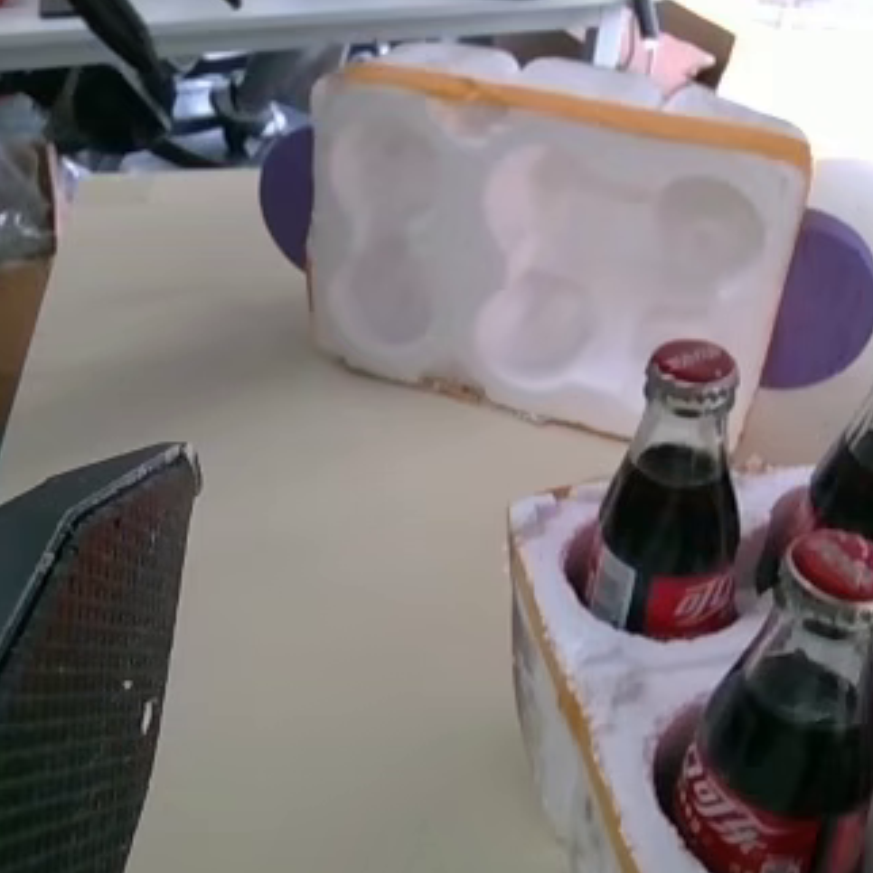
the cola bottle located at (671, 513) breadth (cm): 4.0
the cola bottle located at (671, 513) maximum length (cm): 10.0
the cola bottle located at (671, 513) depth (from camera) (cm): 34.5
